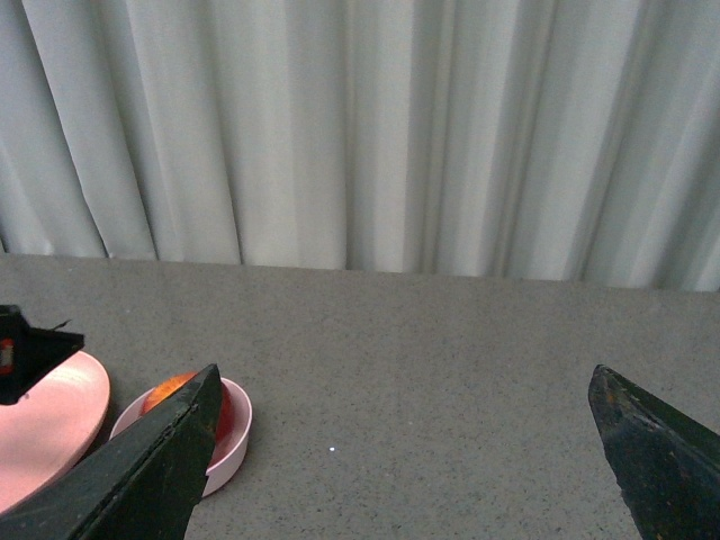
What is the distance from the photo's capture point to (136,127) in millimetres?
648

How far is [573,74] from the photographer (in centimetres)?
58.8

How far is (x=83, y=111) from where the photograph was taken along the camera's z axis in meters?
0.608

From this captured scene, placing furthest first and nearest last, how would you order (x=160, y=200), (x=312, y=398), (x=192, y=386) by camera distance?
(x=160, y=200)
(x=312, y=398)
(x=192, y=386)

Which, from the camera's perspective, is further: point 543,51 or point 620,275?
point 620,275

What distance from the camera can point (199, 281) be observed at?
0.707 metres

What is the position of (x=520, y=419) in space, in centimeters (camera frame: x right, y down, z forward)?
(16.7, 15.0, 46.5)

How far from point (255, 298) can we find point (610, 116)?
0.549 meters

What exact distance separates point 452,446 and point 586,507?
12.2 cm

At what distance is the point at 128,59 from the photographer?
1.957ft

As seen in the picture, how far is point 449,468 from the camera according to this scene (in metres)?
0.412

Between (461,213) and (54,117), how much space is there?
2.013ft

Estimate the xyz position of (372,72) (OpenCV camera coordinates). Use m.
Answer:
(0.017, -0.272, 0.599)

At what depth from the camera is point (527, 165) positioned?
0.675 m

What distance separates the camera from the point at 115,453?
0.070m

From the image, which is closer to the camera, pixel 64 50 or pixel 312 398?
pixel 312 398

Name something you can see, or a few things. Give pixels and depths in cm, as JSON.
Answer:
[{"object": "bowl", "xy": [232, 433], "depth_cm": 41.7}, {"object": "white pleated curtain", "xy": [360, 124], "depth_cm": 64.5}]

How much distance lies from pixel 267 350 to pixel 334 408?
5.20 inches
